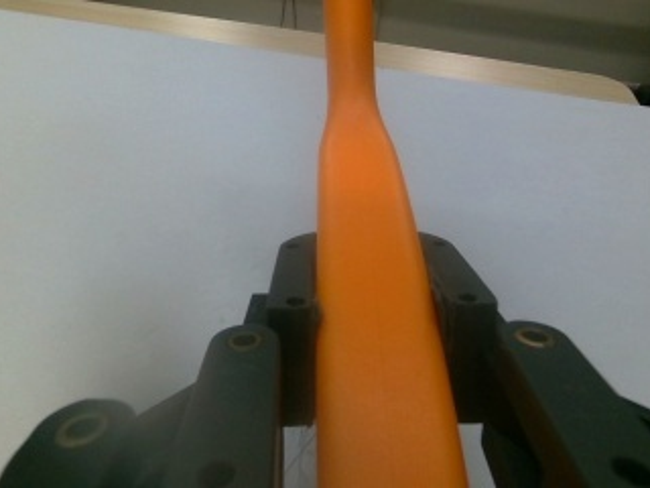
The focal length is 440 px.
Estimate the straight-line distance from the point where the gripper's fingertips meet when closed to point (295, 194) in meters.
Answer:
0.105

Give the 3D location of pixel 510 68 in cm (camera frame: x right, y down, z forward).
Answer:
(15.7, -14.9, 37.3)

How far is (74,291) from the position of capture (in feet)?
0.537

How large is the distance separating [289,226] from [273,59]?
0.566 ft

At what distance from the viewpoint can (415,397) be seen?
7.1 centimetres

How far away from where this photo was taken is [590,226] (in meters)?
0.207

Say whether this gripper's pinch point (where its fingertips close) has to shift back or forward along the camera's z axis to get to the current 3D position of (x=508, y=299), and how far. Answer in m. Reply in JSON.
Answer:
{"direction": "forward", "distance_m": 0.061}

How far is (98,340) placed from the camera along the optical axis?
0.492 feet

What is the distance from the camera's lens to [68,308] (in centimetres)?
15.8

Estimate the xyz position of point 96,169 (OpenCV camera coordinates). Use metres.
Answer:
(-0.113, -0.037, 0.216)

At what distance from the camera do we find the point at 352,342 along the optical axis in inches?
3.12

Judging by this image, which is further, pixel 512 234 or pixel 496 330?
pixel 512 234

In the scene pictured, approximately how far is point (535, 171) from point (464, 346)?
189 millimetres

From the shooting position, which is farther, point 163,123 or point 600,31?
point 600,31

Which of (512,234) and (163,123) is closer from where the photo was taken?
(512,234)

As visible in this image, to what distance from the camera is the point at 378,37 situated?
1.375 metres

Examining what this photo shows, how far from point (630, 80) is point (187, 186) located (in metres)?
1.440

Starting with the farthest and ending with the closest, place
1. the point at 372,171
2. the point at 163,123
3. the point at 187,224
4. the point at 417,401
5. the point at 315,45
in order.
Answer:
the point at 315,45
the point at 163,123
the point at 187,224
the point at 372,171
the point at 417,401

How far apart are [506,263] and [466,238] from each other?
2.0 centimetres

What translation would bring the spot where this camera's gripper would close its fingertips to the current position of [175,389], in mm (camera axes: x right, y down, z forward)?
(-56, 40, 27)

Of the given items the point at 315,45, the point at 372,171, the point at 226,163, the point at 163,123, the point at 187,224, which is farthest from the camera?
the point at 315,45

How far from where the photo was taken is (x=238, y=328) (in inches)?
2.98

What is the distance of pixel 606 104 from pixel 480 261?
19.0 cm

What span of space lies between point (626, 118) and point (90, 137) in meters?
0.322

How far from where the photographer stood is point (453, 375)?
8.0cm

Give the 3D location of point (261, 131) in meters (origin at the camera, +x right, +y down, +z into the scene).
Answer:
(-0.036, -0.064, 0.248)

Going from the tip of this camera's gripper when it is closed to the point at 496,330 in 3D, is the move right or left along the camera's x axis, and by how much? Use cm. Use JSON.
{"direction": "right", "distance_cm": 2.1}
